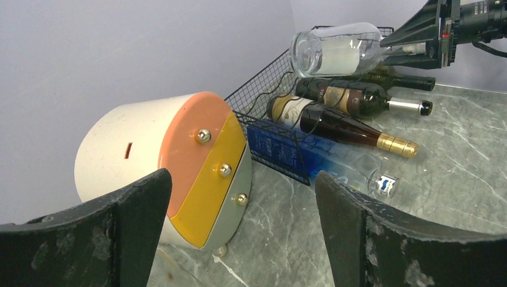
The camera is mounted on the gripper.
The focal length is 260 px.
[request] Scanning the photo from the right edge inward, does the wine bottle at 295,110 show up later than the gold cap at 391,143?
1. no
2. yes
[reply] 2. yes
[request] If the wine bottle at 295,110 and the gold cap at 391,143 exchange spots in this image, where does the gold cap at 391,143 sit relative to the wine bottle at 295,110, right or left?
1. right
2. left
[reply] 2. left
